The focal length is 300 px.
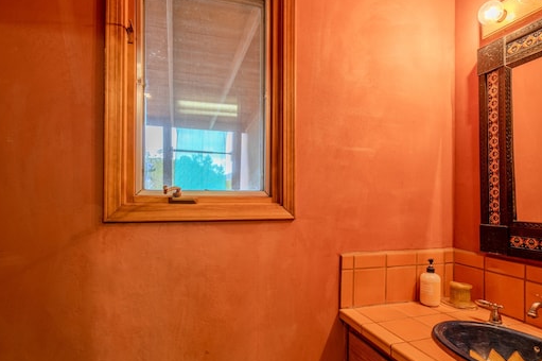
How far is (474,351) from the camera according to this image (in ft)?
3.39

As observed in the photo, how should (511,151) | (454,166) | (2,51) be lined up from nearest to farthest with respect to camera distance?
(2,51)
(511,151)
(454,166)

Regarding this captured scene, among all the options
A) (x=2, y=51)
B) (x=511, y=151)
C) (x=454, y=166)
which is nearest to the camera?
(x=2, y=51)

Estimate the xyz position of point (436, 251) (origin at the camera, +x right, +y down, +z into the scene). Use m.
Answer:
(0.77, 0.33, 1.39)

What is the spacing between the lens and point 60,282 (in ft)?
3.20

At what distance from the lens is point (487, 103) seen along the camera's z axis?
1.28 metres

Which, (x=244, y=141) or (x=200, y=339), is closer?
(x=200, y=339)

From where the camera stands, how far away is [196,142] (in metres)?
1.22

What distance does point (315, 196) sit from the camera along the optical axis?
4.02ft

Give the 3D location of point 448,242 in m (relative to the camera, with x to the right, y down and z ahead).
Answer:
(0.84, 0.30, 1.42)

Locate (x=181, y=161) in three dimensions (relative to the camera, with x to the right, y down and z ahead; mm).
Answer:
(-359, -74, 1202)

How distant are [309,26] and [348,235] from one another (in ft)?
2.89

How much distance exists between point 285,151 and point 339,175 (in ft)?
0.86

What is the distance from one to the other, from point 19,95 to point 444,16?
1.78 meters

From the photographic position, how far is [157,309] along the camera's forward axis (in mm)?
1051

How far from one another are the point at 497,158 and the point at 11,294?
6.05ft

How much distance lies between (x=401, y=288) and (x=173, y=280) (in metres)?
0.97

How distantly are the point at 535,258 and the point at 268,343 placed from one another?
40.6 inches

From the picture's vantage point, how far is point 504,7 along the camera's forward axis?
4.02ft

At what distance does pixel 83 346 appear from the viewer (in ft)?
3.24

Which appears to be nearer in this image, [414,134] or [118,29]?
[118,29]

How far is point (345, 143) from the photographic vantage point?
127cm
